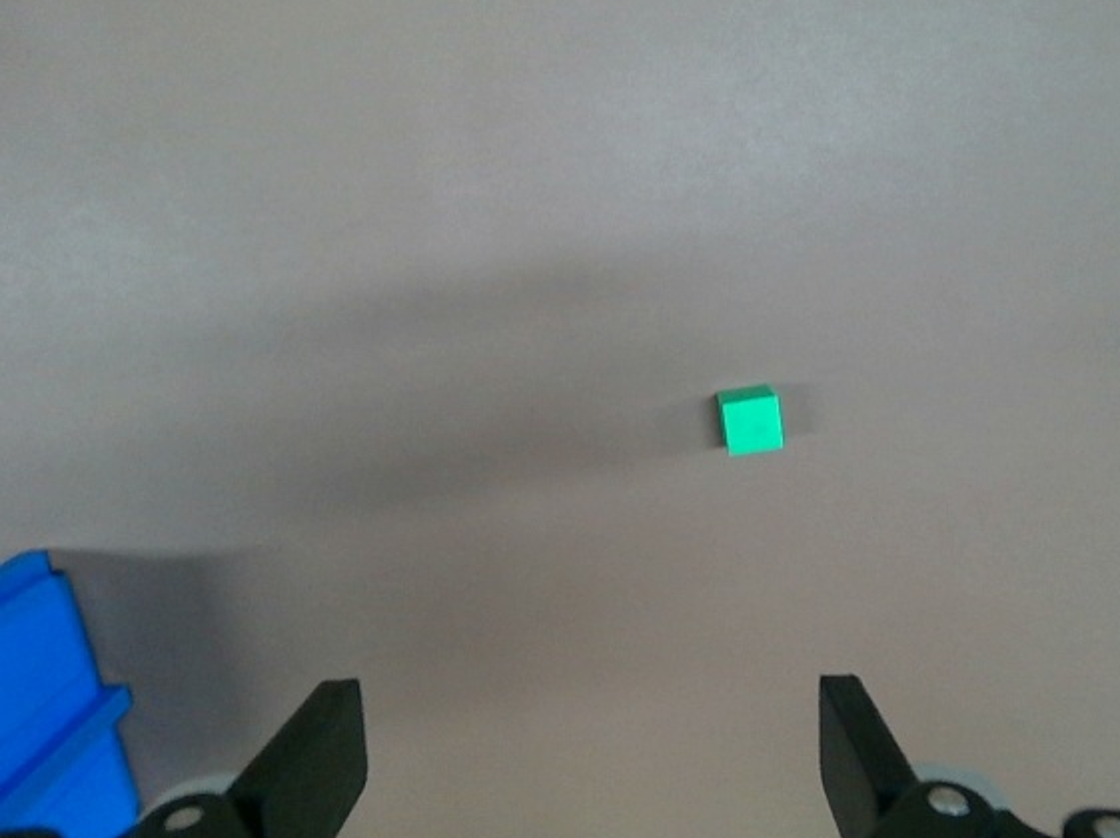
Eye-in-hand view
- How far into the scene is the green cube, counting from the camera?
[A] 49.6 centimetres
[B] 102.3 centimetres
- [A] 49.6 centimetres
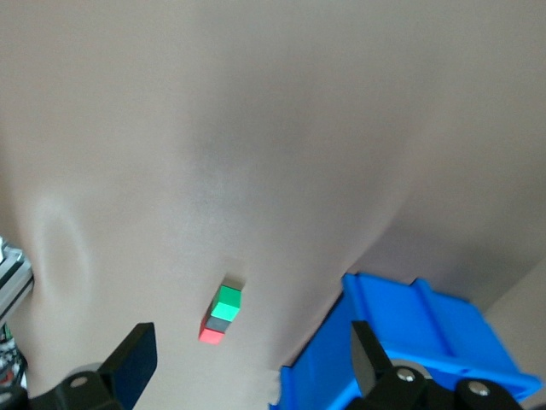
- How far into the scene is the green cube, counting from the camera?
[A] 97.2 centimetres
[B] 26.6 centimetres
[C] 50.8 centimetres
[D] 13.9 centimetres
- [C] 50.8 centimetres
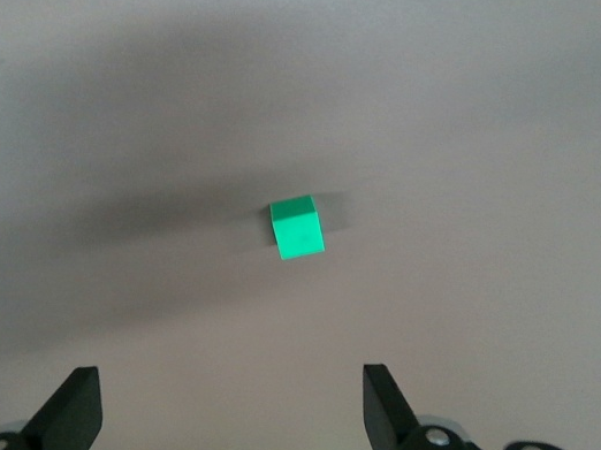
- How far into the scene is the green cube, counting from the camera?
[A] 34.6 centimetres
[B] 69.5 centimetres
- [A] 34.6 centimetres
